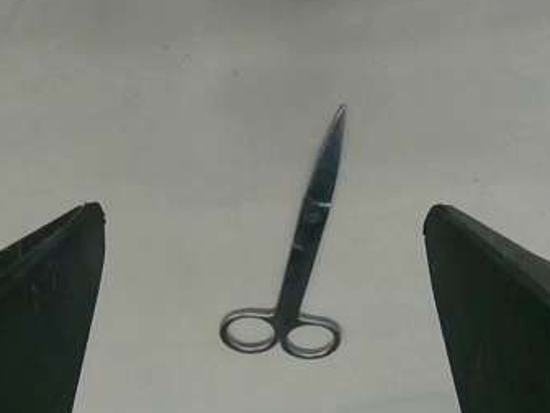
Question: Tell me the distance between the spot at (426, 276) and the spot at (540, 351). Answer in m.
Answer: approx. 0.174 m

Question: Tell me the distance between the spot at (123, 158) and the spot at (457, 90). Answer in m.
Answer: approx. 0.113 m

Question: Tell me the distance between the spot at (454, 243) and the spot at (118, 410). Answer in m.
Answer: approx. 0.252 m

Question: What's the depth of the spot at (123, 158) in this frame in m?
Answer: approx. 0.219 m

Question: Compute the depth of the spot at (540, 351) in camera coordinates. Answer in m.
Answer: approx. 0.089 m

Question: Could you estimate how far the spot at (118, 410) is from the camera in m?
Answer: approx. 0.333 m

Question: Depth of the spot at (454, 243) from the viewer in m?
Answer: approx. 0.128 m

